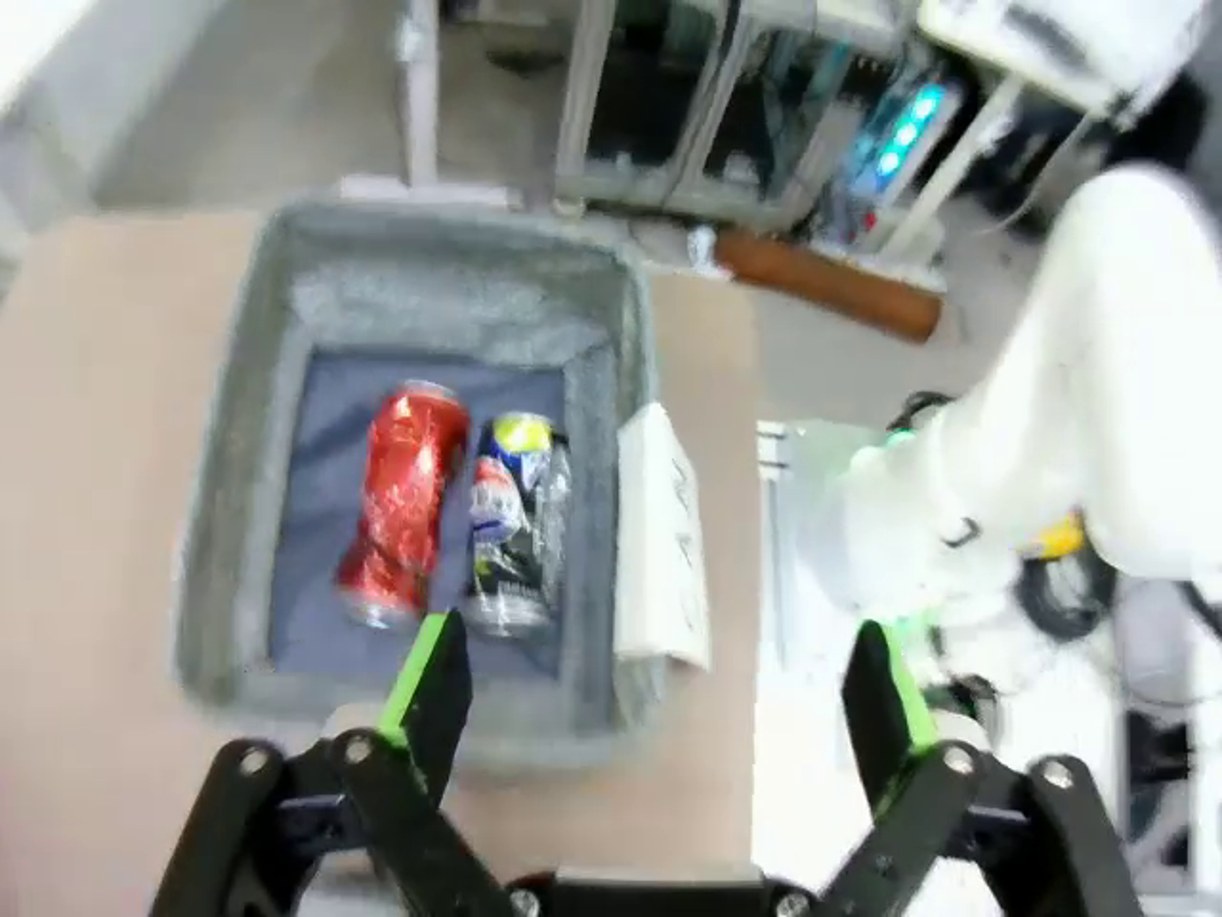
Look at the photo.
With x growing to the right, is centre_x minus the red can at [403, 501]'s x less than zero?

no

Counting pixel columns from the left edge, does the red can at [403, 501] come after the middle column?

no

